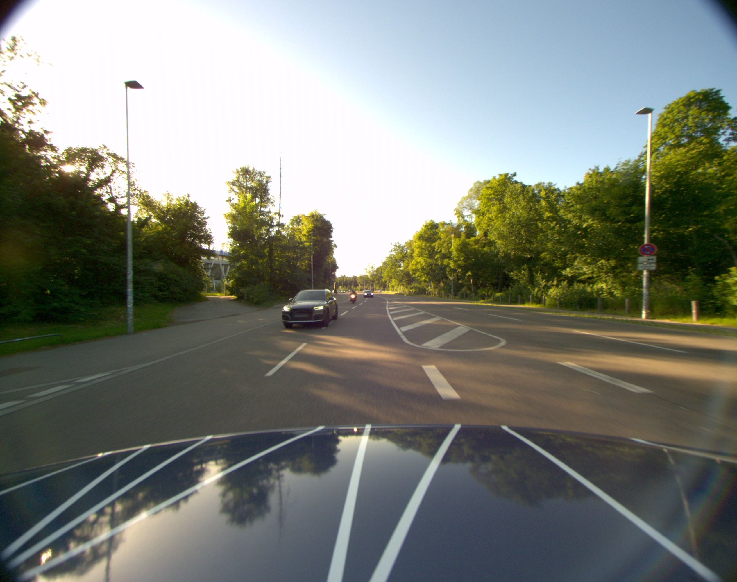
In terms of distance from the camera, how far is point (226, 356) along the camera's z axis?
7133 millimetres

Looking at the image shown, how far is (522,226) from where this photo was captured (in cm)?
2433

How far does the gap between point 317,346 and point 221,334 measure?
5.35 m

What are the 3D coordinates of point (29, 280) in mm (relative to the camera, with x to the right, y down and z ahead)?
(-14706, -430, 11508)

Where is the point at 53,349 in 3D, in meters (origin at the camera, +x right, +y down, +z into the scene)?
(-9.98, 1.86, 8.38)

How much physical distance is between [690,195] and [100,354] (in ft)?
91.3

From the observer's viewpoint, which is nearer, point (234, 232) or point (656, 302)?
point (656, 302)

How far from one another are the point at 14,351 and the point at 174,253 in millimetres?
23851

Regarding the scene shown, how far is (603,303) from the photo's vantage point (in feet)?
54.7

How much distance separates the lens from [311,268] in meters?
45.7

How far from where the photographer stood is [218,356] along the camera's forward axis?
7.19m

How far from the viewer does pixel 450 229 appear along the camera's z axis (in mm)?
48648

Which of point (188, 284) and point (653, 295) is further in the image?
point (188, 284)

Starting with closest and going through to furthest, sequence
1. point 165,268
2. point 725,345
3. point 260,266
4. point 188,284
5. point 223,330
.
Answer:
point 725,345 → point 223,330 → point 165,268 → point 188,284 → point 260,266

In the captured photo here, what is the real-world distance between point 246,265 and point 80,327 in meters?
18.1

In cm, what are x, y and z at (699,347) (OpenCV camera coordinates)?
(842, 143, 669)

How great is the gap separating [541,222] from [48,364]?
99.9ft

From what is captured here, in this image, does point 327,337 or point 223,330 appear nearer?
point 327,337

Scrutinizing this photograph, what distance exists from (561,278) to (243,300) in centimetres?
3057

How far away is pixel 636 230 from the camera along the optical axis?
15778 millimetres

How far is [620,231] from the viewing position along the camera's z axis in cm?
1580

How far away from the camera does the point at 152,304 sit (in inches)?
785

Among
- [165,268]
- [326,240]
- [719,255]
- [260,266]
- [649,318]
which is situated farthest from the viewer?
[326,240]
